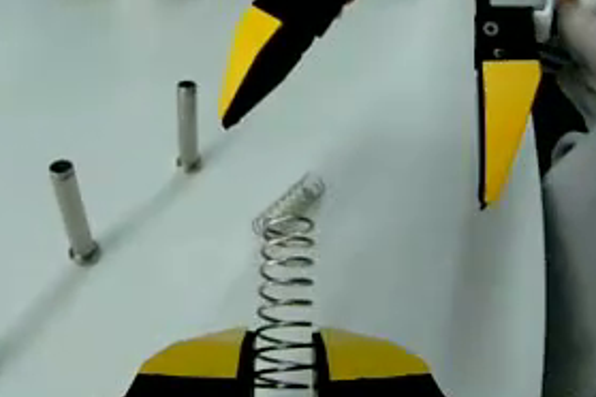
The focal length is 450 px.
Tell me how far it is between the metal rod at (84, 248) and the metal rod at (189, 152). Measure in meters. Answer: Roughly 0.092 m.
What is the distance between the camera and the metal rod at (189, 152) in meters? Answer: Roughly 0.275 m.
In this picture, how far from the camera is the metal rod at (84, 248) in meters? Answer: Roughly 0.208 m.
